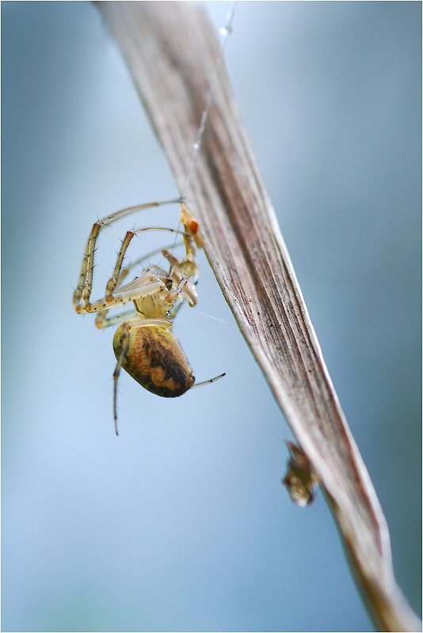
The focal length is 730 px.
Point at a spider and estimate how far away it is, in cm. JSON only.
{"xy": [147, 308], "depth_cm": 3.3}
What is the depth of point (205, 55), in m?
0.019
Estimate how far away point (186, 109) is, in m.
0.020
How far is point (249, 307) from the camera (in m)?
0.023
